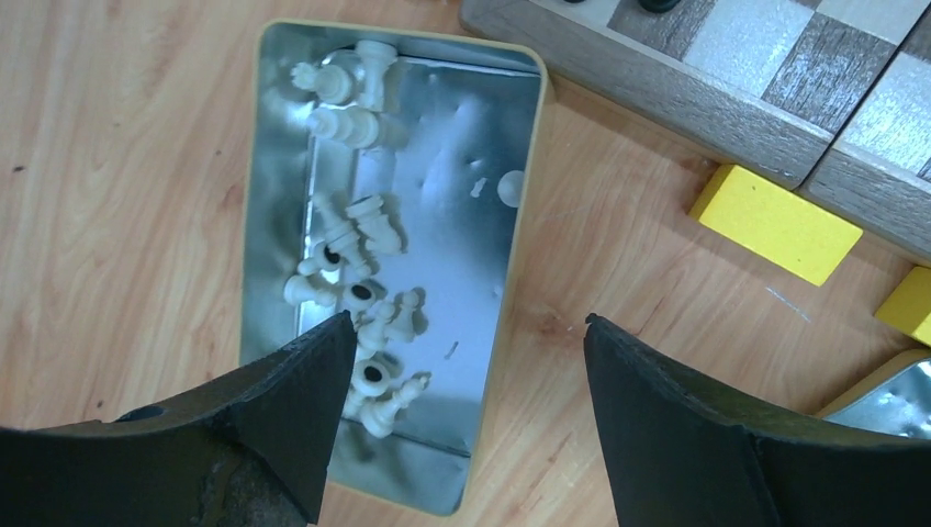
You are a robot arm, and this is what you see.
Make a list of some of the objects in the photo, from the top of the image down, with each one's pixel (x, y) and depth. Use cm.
white chess piece: [377, 57], 19.4 cm
white chess piece: [331, 82], 19.9 cm
wooden chessboard: [832, 98], 16.0 cm
metal tray: [462, 113], 21.1 cm
white chess piece: [357, 127], 20.6 cm
white chess piece: [509, 187], 21.1 cm
white chess piece: [369, 216], 21.9 cm
yellow block: [763, 217], 17.2 cm
white chess piece: [340, 236], 21.9 cm
white chess piece: [322, 258], 22.7 cm
white chess piece: [298, 290], 22.9 cm
white chess piece: [358, 298], 23.1 cm
white chess piece: [401, 328], 22.8 cm
white chess piece: [371, 338], 22.8 cm
metal tray: [895, 399], 18.4 cm
white chess piece: [379, 417], 23.2 cm

